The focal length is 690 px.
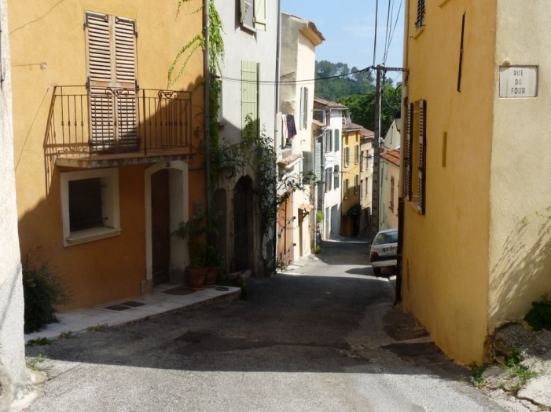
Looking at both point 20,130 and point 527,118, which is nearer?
point 527,118

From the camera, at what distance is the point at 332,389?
6.30 meters

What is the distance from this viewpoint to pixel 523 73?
653 cm

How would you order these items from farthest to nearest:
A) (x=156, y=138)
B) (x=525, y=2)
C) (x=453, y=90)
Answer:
(x=156, y=138) → (x=453, y=90) → (x=525, y=2)

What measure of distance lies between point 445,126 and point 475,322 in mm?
2789

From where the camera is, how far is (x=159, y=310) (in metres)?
11.0

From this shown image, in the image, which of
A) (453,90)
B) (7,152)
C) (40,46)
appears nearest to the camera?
(7,152)

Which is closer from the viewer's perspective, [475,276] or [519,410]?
[519,410]

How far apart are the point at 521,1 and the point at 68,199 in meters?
7.18

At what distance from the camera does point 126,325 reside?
379 inches

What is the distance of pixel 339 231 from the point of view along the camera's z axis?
45538mm

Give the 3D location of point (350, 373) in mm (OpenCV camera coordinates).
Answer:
(748, 1686, 6922)

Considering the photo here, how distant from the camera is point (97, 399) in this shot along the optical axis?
5.87 meters

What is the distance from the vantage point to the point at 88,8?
10737mm

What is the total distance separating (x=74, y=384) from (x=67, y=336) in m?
2.15

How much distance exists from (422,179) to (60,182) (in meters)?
5.44

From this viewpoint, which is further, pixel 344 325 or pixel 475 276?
pixel 344 325

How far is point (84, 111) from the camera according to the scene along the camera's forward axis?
35.1 feet

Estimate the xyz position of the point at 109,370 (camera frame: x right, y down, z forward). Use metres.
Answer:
(-1.62, 1.60, 6.73)

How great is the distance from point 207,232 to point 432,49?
611 centimetres

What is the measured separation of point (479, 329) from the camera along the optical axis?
22.5 ft

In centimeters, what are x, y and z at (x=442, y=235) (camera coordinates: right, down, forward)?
(212, 38, 875)

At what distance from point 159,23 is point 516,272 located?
838 centimetres
